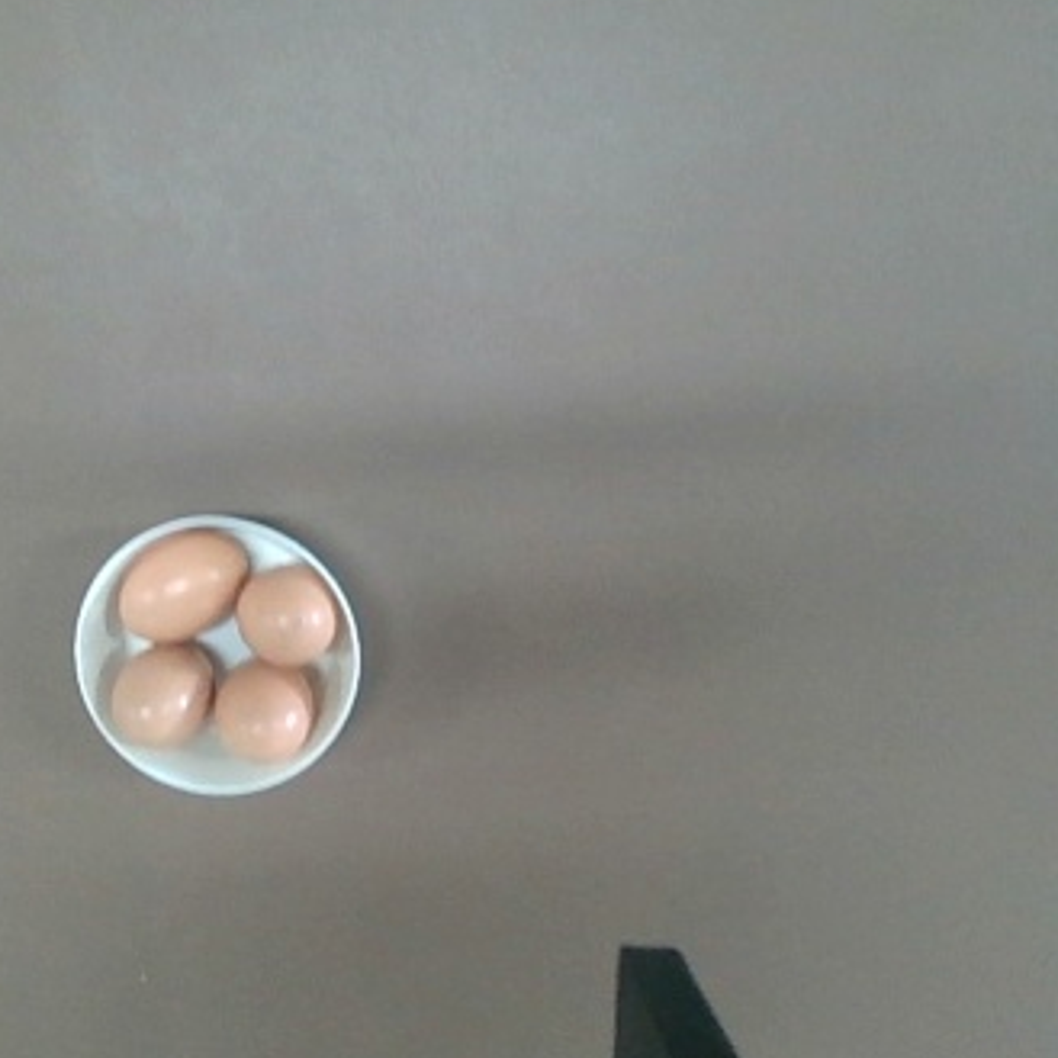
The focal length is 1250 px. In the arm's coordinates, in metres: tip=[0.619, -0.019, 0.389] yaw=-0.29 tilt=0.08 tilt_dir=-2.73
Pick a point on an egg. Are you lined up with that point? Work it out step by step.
Egg: pixel (184, 580)
Where the gripper would land: (363, 510)
Offset right in the image ≈ -0.073 m
Offset up in the image ≈ -0.023 m
Image right, in the arm's axes = (cos(yaw), sin(yaw)) = (cos(-0.29), sin(-0.29)) = (0.958, -0.286)
Image up, in the arm's axes = (-sin(yaw), cos(yaw)) = (0.286, 0.958)
Move = offset right · image right + offset up · image up = -0.073 · (0.958, -0.286) + (-0.023) · (0.286, 0.958) = (-0.077, -0.001) m
Goal = tip + move = (0.619, -0.019) + (-0.077, -0.001) = (0.542, -0.020) m
Length of the move = √((-0.077)² + (-0.001)²) = 0.077 m
Lined up (within 0.02 m)? 0.077 ≥ 0.02, so no
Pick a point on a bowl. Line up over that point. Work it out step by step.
Bowl: pixel (204, 770)
Where the gripper would land: (363, 510)
Offset right in the image ≈ -0.068 m
Offset up in the image ≈ -0.106 m
Image right, in the arm's axes = (cos(yaw), sin(yaw)) = (cos(-0.29), sin(-0.29)) = (0.958, -0.286)
Image up, in the arm's axes = (-sin(yaw), cos(yaw)) = (0.286, 0.958)
Move = offset right · image right + offset up · image up = -0.068 · (0.958, -0.286) + (-0.106) · (0.286, 0.958) = (-0.095, -0.082) m
Goal = tip + move = (0.619, -0.019) + (-0.095, -0.082) = (0.524, -0.101) m
Length of the move = √((-0.095)² + (-0.082)²) = 0.125 m
Lined up before the move (within 0.02 m)? 0.125 ≥ 0.02, so no
